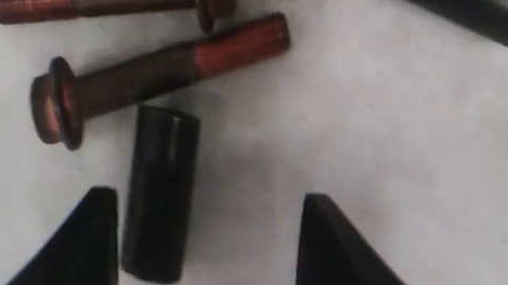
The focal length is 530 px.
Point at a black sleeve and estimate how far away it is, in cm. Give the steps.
Location: (161, 194)
Edges: (149, 281), (170, 108)
Span in pixels = √((170 − 149)² + (281 − 108)²) = 174 px
Physical span ≈ 4.5 cm
Depth = focal length × physical span ÷ span in pixels = 530 × 4.5 ÷ 174 = 13.7 cm
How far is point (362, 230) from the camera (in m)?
0.15
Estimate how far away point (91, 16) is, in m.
0.15
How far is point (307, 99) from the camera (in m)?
0.15
